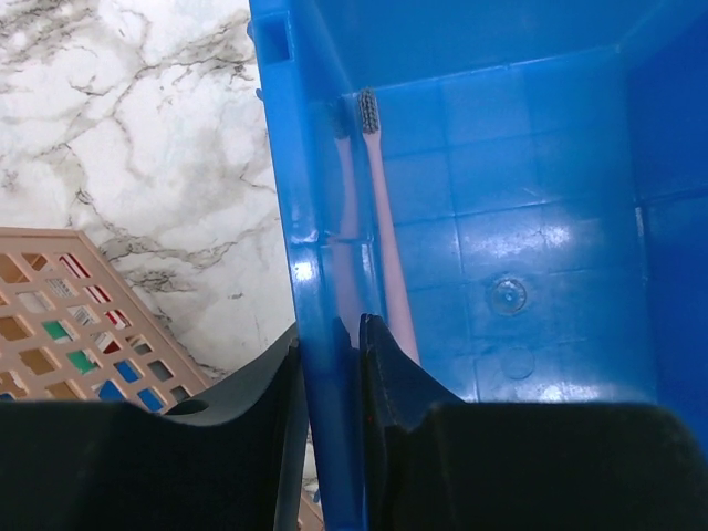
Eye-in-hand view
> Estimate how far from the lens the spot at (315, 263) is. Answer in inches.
4.7 in
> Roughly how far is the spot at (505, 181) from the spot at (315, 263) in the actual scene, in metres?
0.136 m
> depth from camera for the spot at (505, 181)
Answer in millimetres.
216 mm
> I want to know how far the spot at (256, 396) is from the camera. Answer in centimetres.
7.9 cm
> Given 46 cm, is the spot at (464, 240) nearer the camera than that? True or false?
true
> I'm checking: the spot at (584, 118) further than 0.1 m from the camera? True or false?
true
